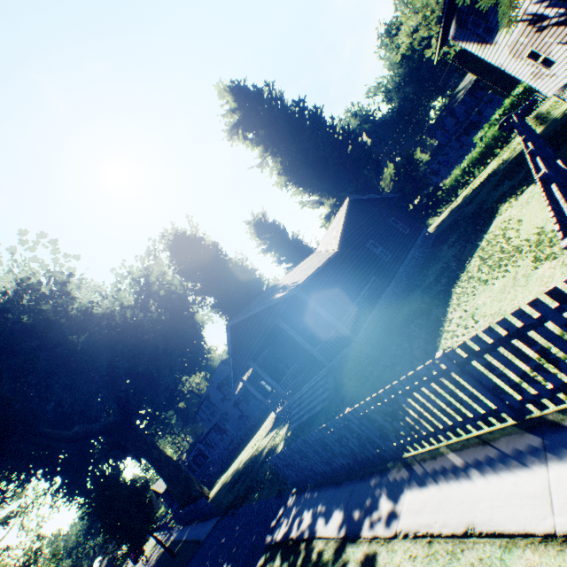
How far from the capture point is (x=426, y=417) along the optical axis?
15.2 feet

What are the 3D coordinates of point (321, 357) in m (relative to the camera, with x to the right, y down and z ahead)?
(1.88, 3.69, 14.12)

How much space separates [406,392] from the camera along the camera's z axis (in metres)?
4.62

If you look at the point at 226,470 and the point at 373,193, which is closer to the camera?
the point at 373,193

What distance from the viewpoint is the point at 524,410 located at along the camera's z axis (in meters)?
3.67

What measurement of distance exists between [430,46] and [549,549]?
87.9 metres

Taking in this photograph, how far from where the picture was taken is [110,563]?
74625 mm

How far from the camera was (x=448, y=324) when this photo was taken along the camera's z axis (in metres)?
8.07

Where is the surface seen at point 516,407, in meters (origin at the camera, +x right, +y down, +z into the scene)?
(3.04, 1.63, 3.71)

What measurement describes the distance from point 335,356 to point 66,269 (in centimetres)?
2538

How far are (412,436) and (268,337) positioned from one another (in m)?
12.7

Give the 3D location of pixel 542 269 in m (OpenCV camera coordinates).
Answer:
(5.45, -0.29, 5.96)

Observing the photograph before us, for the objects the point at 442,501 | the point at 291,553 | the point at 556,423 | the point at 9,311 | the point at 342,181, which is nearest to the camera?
the point at 556,423

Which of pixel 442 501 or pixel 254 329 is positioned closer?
pixel 442 501

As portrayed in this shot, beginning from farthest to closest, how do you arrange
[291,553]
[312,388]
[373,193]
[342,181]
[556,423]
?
1. [342,181]
2. [373,193]
3. [312,388]
4. [291,553]
5. [556,423]

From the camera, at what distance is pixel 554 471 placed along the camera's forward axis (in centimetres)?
290

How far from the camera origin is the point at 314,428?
12.4 meters

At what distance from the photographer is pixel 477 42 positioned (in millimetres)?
16641

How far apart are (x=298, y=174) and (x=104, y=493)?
28937 millimetres

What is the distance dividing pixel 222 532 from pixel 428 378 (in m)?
14.1

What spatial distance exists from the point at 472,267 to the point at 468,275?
565 millimetres

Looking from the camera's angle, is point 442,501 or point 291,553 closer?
point 442,501

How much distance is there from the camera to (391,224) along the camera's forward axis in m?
21.0
